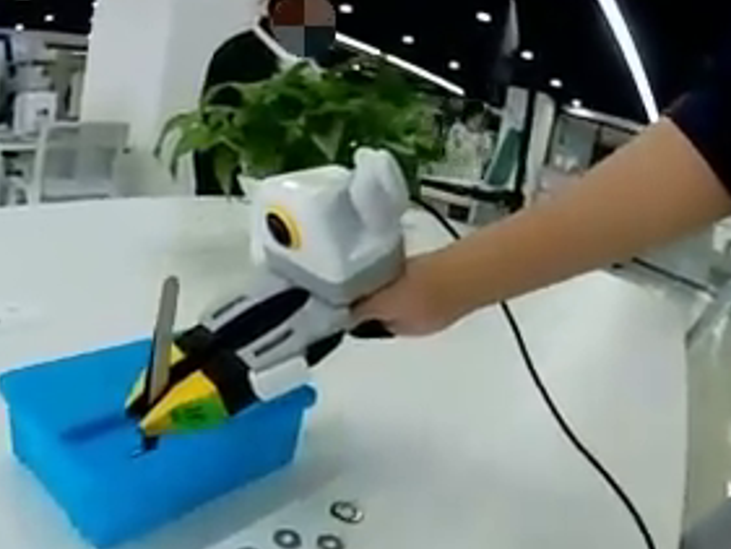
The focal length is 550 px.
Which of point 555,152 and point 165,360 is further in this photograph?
point 555,152

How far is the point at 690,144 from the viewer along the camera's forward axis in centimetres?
29.1

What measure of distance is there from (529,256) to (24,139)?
9.739 feet

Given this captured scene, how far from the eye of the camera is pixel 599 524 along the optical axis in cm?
34.8

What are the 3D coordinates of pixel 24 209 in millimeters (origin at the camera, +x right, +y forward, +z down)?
(-667, 944, -155)

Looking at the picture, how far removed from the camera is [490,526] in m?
0.323

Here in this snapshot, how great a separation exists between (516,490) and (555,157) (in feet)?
19.036

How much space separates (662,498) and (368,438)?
0.270m

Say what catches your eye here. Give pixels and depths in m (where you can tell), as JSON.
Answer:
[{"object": "cable", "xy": [589, 456]}, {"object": "washers", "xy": [290, 542], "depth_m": 0.269}, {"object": "container", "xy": [105, 485], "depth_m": 0.214}]

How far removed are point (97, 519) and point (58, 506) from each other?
0.050m

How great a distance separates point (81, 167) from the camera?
8.038ft

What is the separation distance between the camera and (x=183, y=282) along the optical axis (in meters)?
0.665

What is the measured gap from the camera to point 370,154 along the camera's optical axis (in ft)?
0.984

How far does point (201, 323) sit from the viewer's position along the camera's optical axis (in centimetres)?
32.2

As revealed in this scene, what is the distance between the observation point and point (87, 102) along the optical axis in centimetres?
349.2

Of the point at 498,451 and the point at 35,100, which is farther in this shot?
the point at 35,100

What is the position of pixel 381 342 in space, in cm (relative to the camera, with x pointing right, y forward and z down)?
(1.8, 60.4, 7.4)

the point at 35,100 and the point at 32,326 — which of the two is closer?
the point at 32,326
